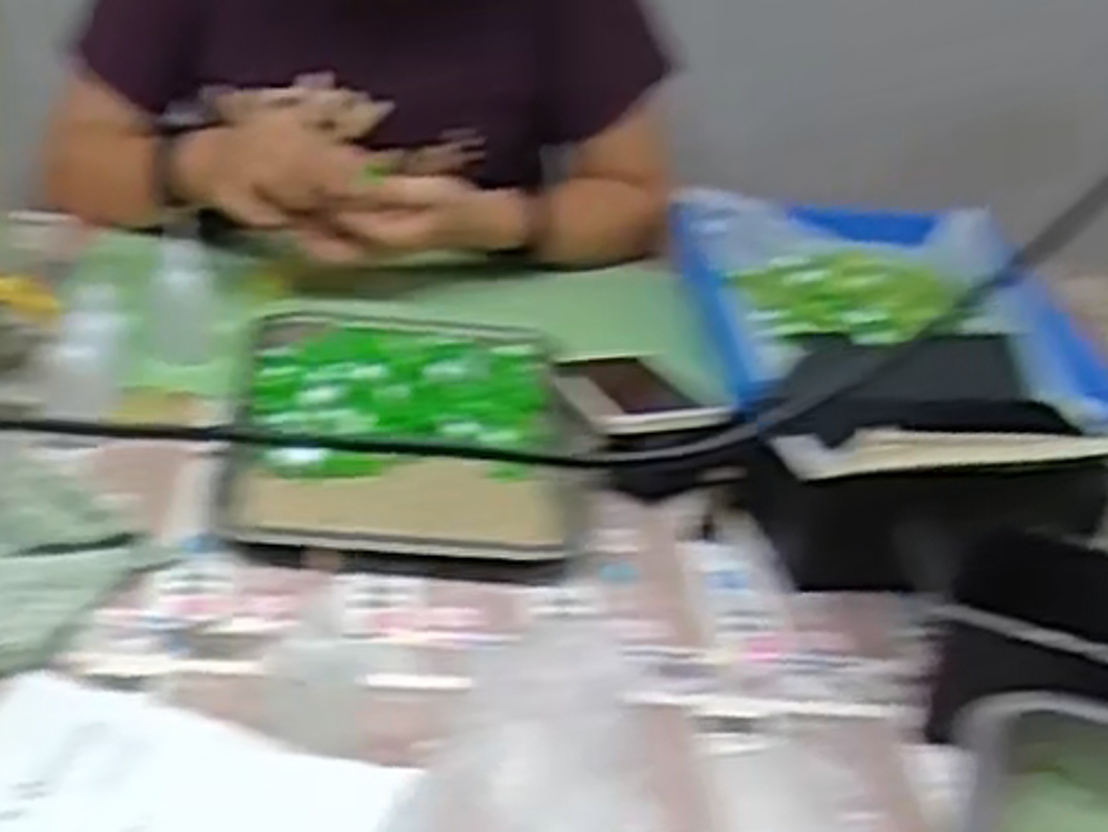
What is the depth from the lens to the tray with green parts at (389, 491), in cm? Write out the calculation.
Edges: (221, 477), (576, 477)
True span parallel to the image plane ≈ 21.8 cm
Span in the image = 576 - 221 = 355 px
Focal length ≈ 1460 px
Depth = focal length * true span / span in the image = 1460 * 21.8 / 355 = 89.7 cm
